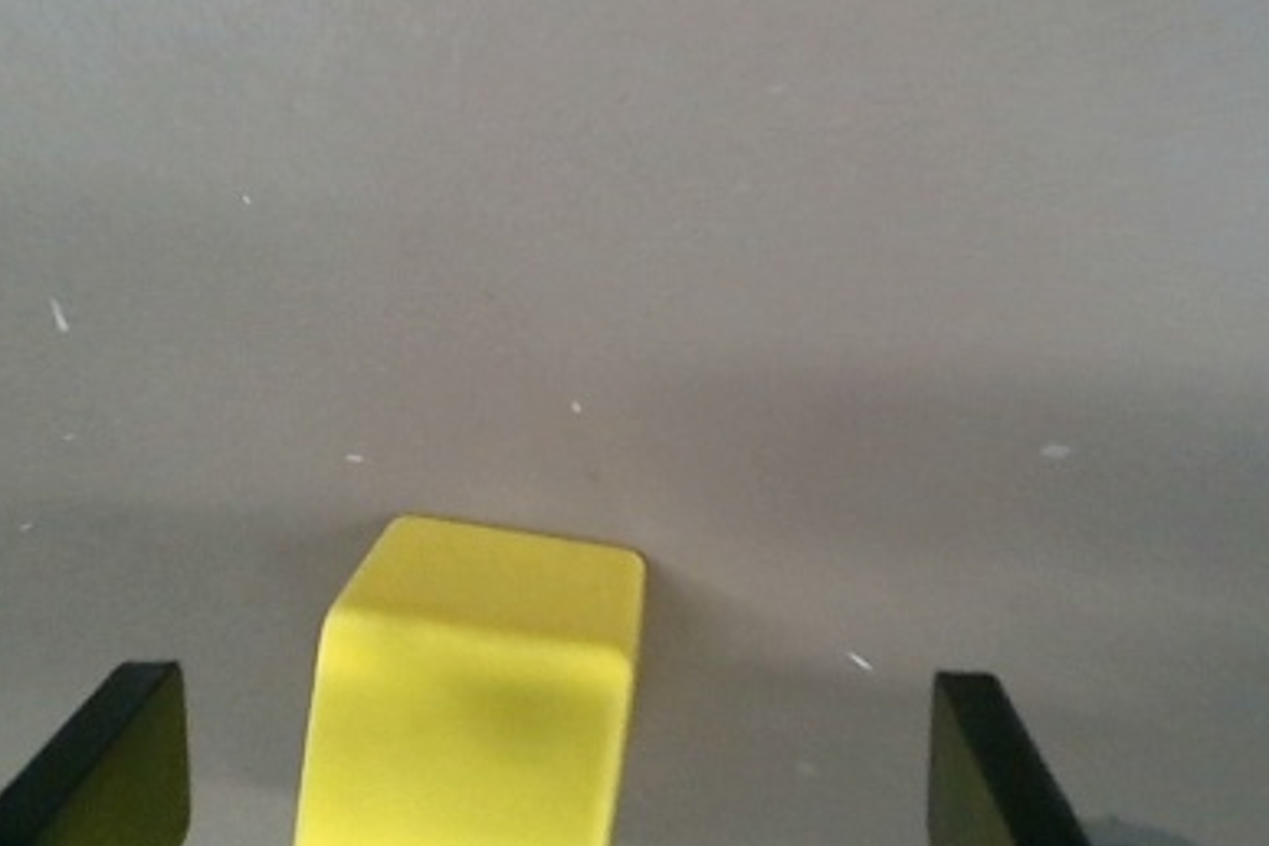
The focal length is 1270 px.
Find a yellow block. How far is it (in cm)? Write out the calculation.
Position in the image: (483, 647)
Endpoints: (312, 699), (620, 747)
Size in the image = √((620 - 312)² + (747 - 699)²) = 312 px
True size ≈ 5.0 cm
Distance from the camera = focal length · true size / size in the image = 1270 · 5.0 / 312 = 20.4 cm
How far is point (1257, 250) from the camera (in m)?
0.235
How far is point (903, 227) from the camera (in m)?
0.237
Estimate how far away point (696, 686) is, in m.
0.250
